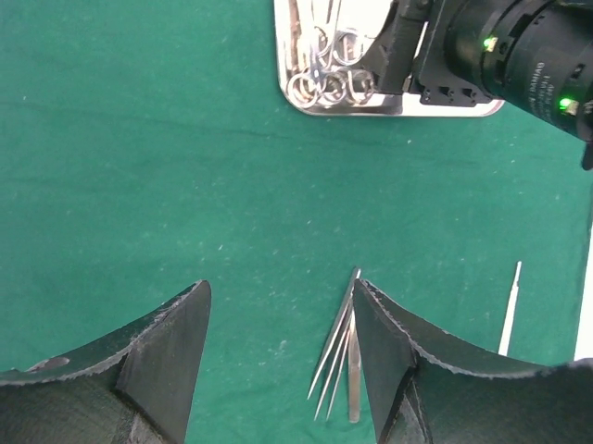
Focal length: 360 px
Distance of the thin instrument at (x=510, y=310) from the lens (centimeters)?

41.5 centimeters.

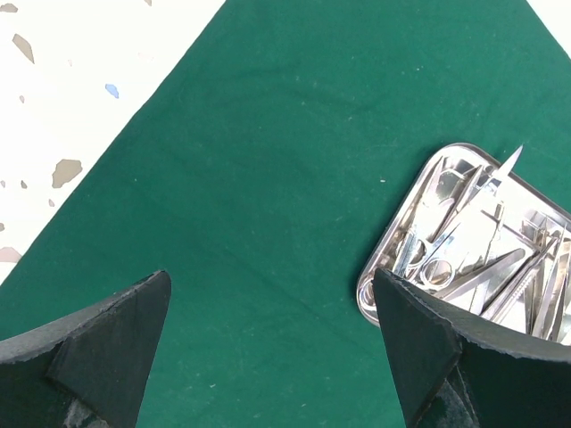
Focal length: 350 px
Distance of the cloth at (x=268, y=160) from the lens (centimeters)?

25.3 centimeters.

